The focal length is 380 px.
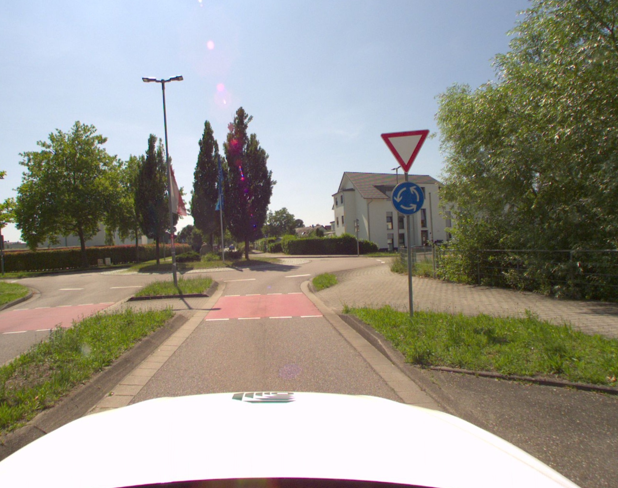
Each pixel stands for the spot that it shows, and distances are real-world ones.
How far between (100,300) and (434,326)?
1099 cm

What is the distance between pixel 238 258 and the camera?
93.5ft

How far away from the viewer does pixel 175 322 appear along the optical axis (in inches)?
290

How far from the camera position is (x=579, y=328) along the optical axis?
19.5 feet

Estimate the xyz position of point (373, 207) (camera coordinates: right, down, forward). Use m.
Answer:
(7.61, -4.57, 49.16)

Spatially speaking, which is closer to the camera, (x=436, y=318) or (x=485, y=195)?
(x=436, y=318)

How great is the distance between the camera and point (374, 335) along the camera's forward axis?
604 cm

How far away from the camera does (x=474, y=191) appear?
10.7m

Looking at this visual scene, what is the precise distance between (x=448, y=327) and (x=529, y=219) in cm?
670

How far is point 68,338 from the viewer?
487 cm

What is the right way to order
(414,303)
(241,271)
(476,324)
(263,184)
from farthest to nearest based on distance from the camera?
(263,184), (241,271), (414,303), (476,324)

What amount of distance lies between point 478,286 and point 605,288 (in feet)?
9.29

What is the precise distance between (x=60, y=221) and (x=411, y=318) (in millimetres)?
41139

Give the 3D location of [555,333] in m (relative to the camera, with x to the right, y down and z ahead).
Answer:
(3.14, 1.15, 5.41)

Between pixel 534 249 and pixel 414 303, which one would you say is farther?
pixel 534 249

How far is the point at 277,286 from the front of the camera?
47.6ft

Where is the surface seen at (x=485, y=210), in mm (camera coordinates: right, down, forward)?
(4843, -935, 11494)

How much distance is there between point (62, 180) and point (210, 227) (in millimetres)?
16454

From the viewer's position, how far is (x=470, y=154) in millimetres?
11390

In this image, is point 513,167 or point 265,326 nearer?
point 265,326

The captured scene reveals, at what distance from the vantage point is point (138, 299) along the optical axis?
11.7 meters

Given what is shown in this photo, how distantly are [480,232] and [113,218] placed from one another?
3331cm

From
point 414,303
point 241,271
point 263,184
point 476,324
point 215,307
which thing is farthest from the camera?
point 263,184
